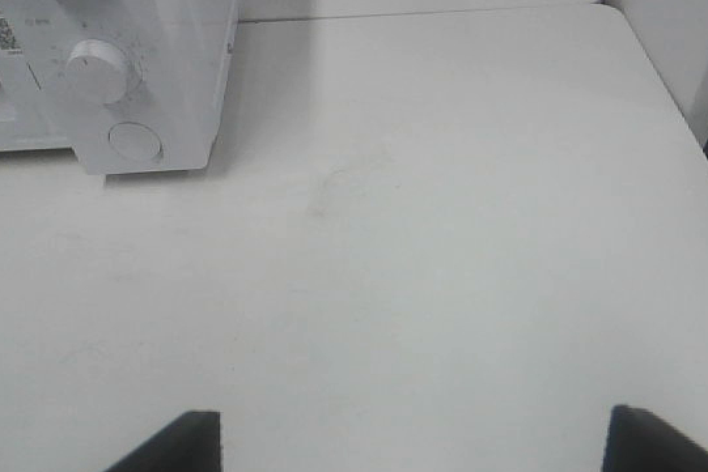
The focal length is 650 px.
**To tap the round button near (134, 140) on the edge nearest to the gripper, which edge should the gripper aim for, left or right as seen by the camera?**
Right.

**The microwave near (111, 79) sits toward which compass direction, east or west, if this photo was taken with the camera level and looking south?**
East.

